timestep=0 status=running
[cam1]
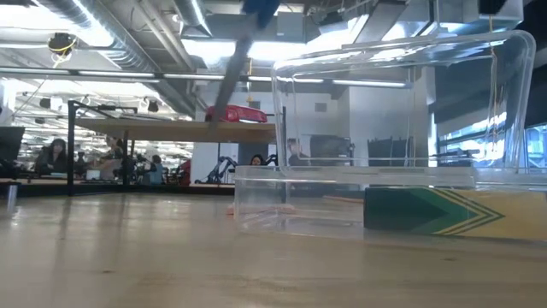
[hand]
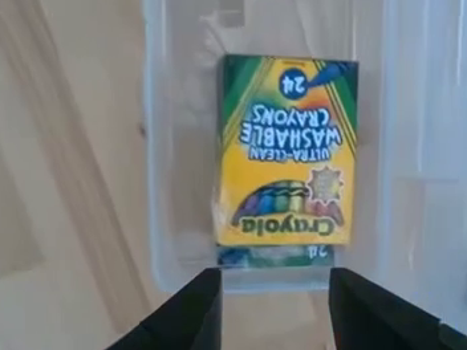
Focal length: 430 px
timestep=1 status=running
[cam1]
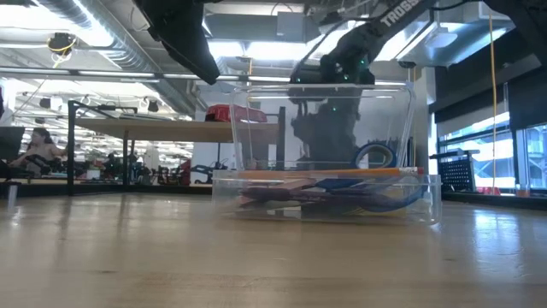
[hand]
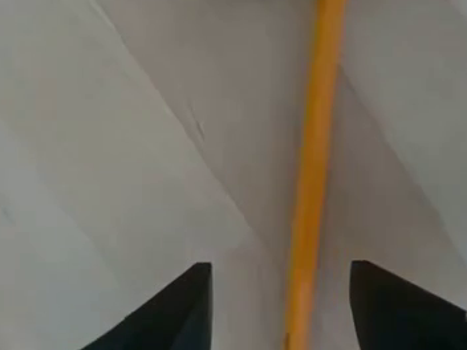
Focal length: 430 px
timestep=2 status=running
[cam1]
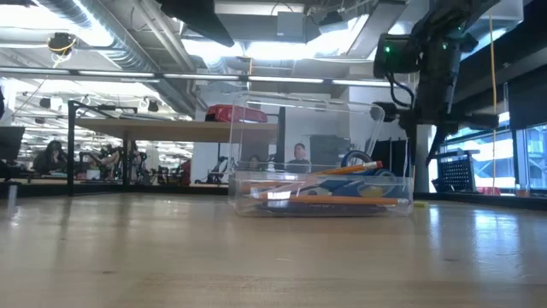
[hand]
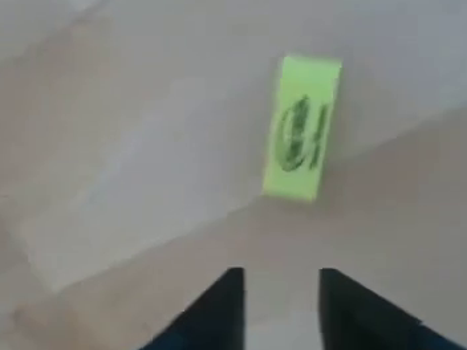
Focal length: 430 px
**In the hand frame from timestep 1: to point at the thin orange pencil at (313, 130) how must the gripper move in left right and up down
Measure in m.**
0.01 m right / 0.03 m up

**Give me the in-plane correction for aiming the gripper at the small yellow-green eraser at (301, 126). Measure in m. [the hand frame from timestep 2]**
0.01 m right / 0.03 m up

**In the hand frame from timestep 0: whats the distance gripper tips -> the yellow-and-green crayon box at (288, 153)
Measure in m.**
0.13 m

